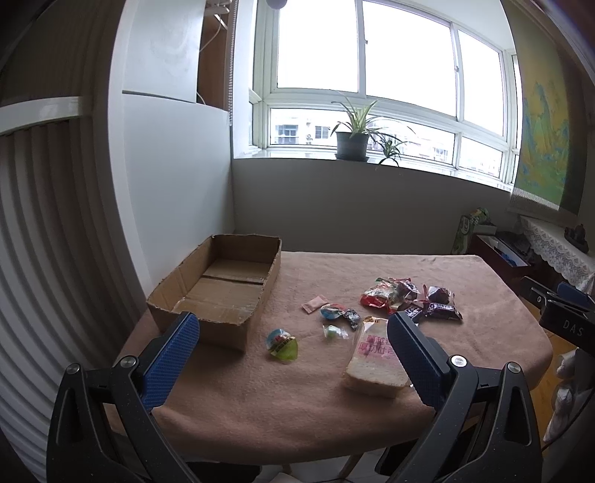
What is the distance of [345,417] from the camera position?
20.7cm

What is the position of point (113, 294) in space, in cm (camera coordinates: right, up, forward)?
(-38.1, -10.1, 37.0)

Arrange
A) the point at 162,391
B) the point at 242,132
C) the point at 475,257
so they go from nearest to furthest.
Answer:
the point at 162,391, the point at 475,257, the point at 242,132

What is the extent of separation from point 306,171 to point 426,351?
0.90 meters

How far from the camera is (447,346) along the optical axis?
0.936 feet

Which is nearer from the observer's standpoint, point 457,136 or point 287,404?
point 287,404

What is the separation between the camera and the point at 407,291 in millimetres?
384

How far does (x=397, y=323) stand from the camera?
3.72 inches

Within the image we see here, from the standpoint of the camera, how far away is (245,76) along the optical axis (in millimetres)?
894

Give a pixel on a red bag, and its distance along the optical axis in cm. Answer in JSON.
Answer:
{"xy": [382, 293], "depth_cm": 40.2}

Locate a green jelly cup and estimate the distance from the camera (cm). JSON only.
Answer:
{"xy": [283, 343], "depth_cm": 29.7}

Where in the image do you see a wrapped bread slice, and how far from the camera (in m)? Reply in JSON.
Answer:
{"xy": [376, 357], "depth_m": 0.252}

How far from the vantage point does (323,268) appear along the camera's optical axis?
0.50 m

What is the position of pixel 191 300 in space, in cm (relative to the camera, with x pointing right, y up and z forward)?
(-18.8, -9.9, 38.6)

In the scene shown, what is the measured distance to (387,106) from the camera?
1.35 m

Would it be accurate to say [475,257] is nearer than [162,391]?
No

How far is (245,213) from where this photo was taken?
0.98 metres

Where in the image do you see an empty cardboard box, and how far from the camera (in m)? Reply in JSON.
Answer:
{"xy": [219, 285], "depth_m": 0.429}

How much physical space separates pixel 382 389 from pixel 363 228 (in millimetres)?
842

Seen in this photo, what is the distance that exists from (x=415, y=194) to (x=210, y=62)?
1.05 m

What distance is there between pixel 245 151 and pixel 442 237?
110.1 centimetres
